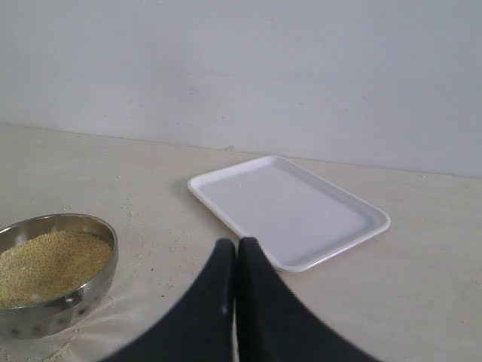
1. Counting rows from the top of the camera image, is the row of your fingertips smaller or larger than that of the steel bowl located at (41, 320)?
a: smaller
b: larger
a
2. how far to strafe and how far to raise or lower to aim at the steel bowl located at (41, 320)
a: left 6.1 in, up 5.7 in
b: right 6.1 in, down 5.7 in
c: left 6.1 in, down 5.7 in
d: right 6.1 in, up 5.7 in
c
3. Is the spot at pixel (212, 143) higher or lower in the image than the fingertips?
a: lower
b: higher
b
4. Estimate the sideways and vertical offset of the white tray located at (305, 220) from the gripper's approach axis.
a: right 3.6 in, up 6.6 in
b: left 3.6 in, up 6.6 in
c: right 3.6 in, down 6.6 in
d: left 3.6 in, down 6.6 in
c
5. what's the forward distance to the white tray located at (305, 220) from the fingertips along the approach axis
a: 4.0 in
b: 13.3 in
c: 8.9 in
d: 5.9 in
b
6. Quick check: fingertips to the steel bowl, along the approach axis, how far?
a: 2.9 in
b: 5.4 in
b
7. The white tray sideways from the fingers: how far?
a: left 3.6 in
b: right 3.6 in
b
